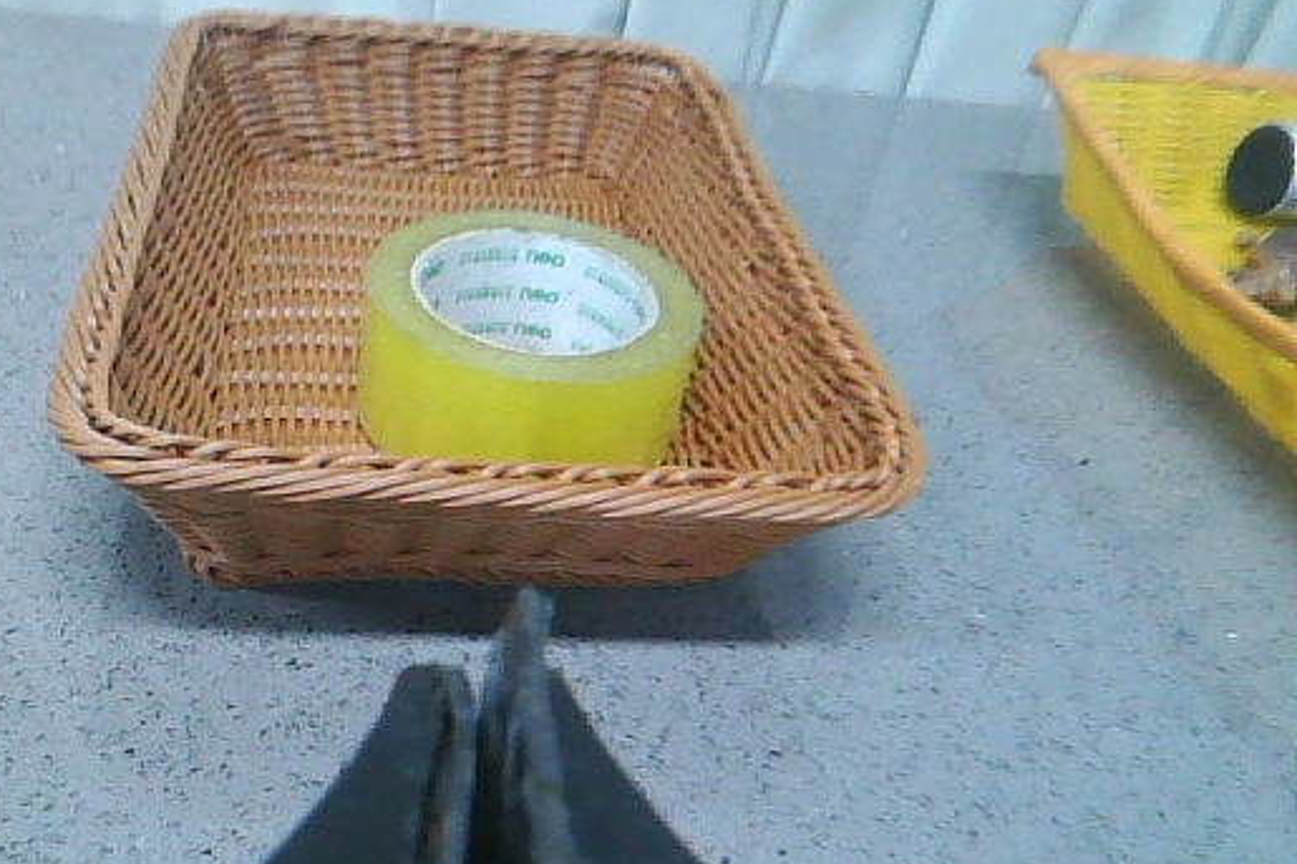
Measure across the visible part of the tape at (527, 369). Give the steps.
Physical span ≈ 10.2 cm
Edges: (366, 326), (695, 349)
Span in pixels = √((695 − 366)² + (349 − 326)²) = 330 px
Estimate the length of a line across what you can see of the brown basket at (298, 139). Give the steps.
Physical span ≈ 24.3 cm
Edges: (79, 298), (837, 298)
Span in pixels = 837 − 79 = 758 px
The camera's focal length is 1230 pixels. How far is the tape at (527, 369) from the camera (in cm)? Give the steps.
Distance from the camera = focal length × physical span ÷ span in pixels = 1230 × 10.2 ÷ 330 = 38.0 cm
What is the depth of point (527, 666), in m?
0.112
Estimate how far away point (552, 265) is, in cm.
43.5
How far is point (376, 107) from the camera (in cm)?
57.6
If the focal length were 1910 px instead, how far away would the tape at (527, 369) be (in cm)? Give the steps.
Distance from the camera = focal length × physical span ÷ span in pixels = 1910 × 10.2 ÷ 330 = 59.0 cm
